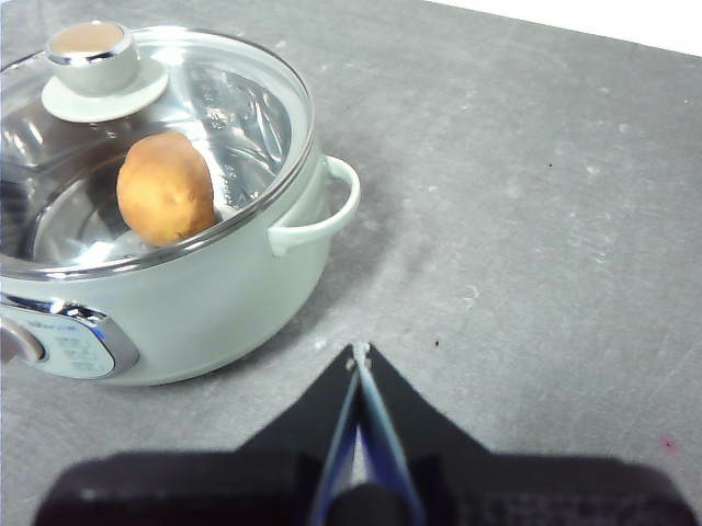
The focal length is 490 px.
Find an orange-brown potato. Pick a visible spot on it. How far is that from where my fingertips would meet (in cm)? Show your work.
Where the fingertips would meet: pixel (359, 356), depth ~ 13.4 cm
Orange-brown potato: pixel (166, 190), depth ~ 32.5 cm
Forward = object depth - fingertip depth = 32.5 - 13.4 = 19.1 cm
Right of the fingertips ~ -12.7 cm
Down from the fingertips ~ -7.3 cm
Distance = sqrt(forward**2 + right**2 + down**2) = sqrt(19.1**2 + (-12.7)**2 + (-7.3)**2) = 24.1 cm
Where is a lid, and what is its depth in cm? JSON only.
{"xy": [166, 122], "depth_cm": 38.7}
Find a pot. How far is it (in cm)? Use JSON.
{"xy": [210, 297], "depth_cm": 27.7}
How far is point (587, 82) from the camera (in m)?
0.576
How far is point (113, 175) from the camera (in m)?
0.395
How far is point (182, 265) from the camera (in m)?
0.253
